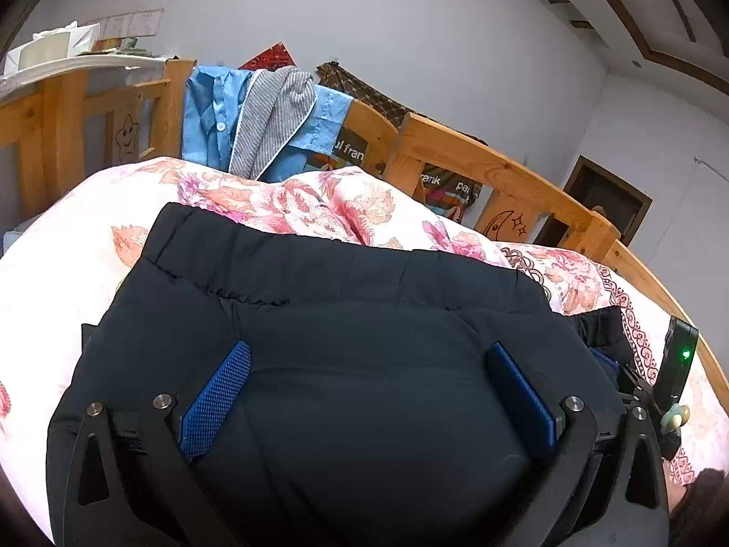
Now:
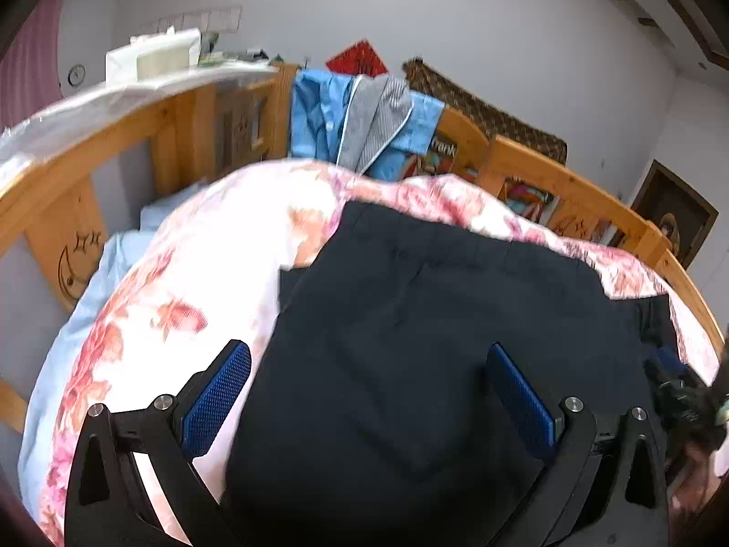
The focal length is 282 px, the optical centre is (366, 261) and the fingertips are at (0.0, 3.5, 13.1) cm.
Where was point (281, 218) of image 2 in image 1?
[98, 242]
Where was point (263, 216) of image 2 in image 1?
[77, 240]
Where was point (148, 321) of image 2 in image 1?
out of view
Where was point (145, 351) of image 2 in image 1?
out of view
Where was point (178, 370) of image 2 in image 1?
out of view
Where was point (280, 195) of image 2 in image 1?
[109, 209]
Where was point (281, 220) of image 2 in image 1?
[97, 245]
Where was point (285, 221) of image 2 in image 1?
[102, 246]
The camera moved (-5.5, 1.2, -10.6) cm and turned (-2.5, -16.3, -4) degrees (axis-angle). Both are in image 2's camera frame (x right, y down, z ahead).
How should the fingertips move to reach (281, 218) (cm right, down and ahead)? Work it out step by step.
Same point in image 1: (98, 242)
Lens distortion: too large to triangulate
Depth by eye ≈ 27.4 cm
Right of the camera ≈ -8.6 cm
Down from the camera ≈ -4.3 cm
From the fingertips = (right, down, depth) - fingertips = (-8.6, -4.3, 27.4) - (0.0, 3.5, 13.1) = (-8.6, -7.8, 14.3) cm
Would closing now pinch that exact spot? no
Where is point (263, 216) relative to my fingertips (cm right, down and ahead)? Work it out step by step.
Same point in image 1: (77, 240)
Lens distortion: too large to triangulate
Depth by eye ≈ 26.5 cm
Right of the camera ≈ -10.2 cm
Down from the camera ≈ -4.5 cm
From the fingertips = (right, down, depth) - fingertips = (-10.2, -4.5, 26.5) - (0.0, 3.5, 13.1) = (-10.2, -8.0, 13.4) cm
Would closing now pinch that exact spot? no
